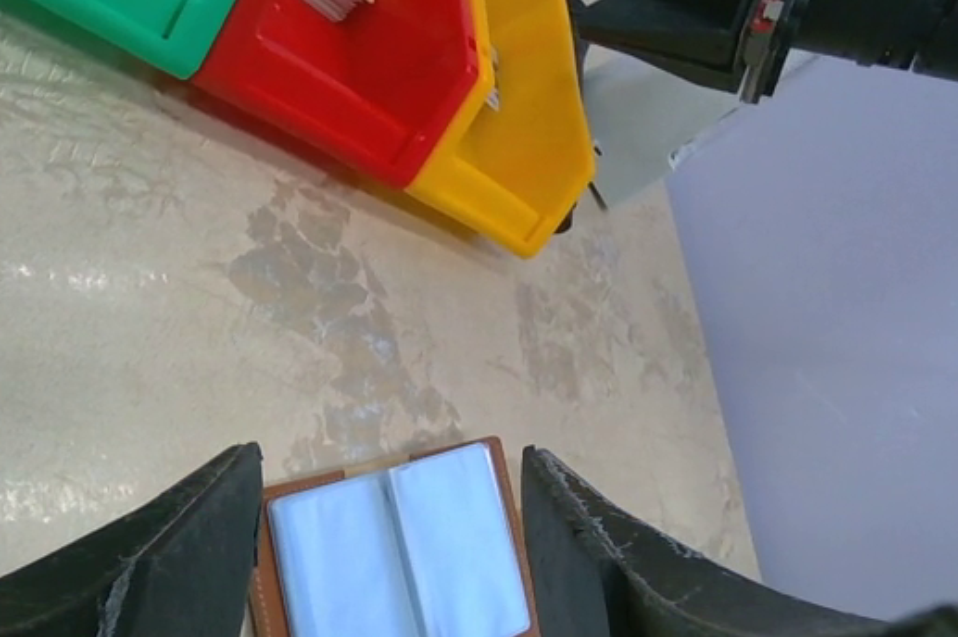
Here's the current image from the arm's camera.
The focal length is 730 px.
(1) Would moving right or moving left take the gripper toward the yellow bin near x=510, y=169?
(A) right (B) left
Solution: (A)
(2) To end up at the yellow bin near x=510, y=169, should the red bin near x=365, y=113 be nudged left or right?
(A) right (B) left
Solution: (A)
